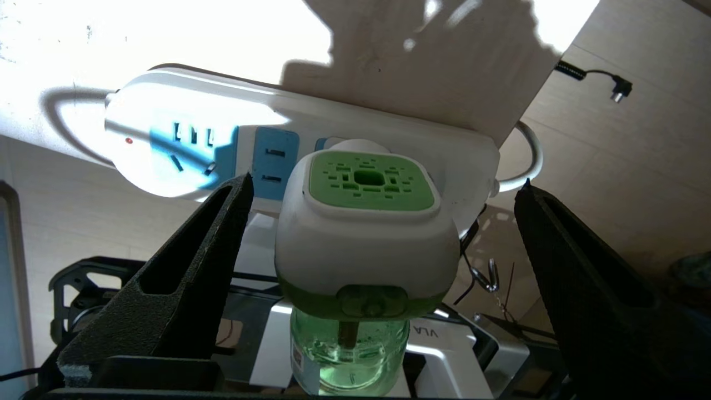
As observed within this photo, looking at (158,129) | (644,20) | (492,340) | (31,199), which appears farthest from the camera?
(31,199)

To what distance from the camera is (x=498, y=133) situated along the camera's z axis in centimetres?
19.0

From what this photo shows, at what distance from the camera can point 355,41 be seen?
0.163 metres

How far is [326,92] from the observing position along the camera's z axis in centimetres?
17.4

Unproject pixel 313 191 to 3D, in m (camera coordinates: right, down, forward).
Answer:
(-0.012, -0.004, 0.099)

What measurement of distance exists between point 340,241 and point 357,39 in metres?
0.111

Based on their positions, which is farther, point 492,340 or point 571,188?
point 571,188

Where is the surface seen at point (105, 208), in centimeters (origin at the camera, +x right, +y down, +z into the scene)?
(-74.5, 0.9, 106.7)

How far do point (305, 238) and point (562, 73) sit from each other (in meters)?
1.019

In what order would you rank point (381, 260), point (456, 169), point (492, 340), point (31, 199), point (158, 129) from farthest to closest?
point (31, 199), point (492, 340), point (456, 169), point (158, 129), point (381, 260)

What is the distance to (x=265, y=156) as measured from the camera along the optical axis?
0.159m

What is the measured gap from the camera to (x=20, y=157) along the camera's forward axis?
0.965 metres

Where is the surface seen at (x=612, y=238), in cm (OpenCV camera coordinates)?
(85.8, 11.0, 120.1)

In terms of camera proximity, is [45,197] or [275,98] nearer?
[275,98]

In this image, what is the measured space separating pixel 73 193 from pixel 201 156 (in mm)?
1153

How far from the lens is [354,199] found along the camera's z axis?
3.85 inches

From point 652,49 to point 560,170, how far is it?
1.167 feet

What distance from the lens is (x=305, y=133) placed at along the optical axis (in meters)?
0.157

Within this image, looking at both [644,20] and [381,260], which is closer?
[381,260]

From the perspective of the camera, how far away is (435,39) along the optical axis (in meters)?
0.165

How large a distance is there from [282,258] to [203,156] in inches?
3.35

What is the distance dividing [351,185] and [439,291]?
3.8cm

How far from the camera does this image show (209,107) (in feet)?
0.490
